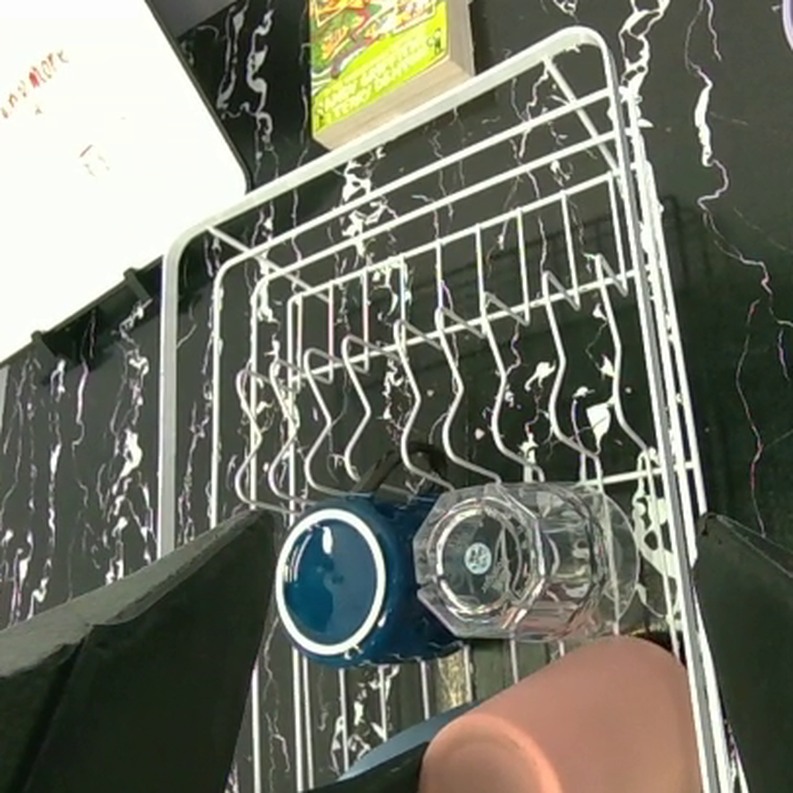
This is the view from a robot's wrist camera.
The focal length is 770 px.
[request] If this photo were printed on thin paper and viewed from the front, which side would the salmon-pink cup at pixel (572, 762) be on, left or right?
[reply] right
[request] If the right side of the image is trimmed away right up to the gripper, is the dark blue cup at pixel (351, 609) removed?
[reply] no
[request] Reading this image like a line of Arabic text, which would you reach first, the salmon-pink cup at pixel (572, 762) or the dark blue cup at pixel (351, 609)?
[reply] the salmon-pink cup
